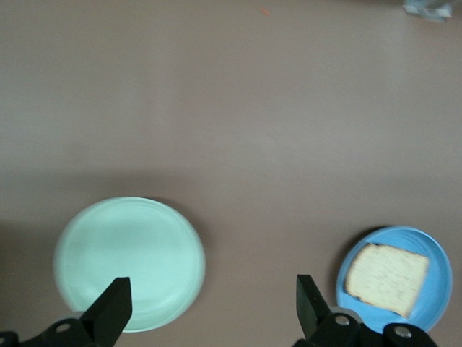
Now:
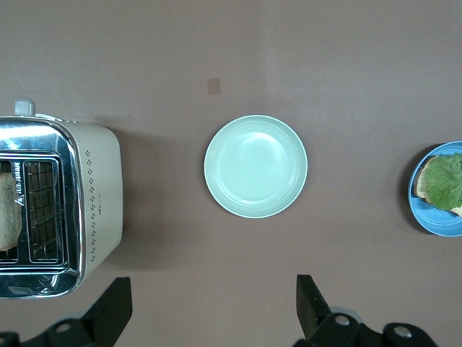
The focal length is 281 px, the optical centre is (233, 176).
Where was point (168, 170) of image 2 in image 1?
[11, 268]
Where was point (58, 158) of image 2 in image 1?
out of view
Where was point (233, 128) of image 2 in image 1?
[100, 213]
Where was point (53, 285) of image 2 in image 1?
out of view
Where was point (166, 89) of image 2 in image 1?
[7, 158]
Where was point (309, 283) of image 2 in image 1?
on the gripper
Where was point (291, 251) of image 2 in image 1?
out of view
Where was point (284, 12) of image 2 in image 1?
[173, 60]
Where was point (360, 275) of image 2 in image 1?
out of view
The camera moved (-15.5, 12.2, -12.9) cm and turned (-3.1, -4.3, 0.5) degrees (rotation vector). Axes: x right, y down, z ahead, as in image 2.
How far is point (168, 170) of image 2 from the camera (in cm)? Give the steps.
In image 1: (11, 268)
Lens distortion: small
Corrected for the turn = (11, 268) rotated by (3.1, 4.3, -0.5) degrees = (47, 249)
Shift in x = 47 - 168 = -121 px
Pixels from centre = 47 - 233 = -186 px
Depth = (focal length * move right - pixels from centre * move ahead) / shift = (281 * (-15.5) - (-186) * (-12.9)) / (-121) = (-4355.5 - 2399.4) / (-121) = -6754.9 / (-121) = 55.8 cm
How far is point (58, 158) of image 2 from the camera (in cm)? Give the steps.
In image 1: out of view, so can't triangulate
Estimated depth ≈ 36.0 cm
